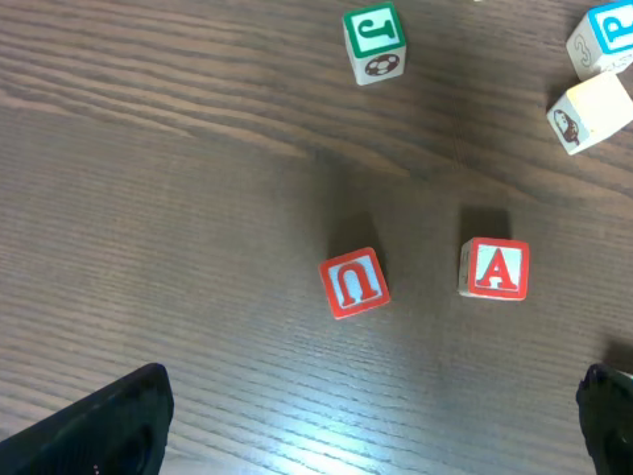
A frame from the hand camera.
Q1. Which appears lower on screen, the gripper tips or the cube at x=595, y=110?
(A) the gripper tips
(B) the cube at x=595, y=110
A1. A

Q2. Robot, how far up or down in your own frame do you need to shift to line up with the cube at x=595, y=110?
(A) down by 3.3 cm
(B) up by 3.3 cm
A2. B

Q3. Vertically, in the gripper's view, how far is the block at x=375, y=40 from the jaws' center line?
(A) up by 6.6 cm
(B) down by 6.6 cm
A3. A

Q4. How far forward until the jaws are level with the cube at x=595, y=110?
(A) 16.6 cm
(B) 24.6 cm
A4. A

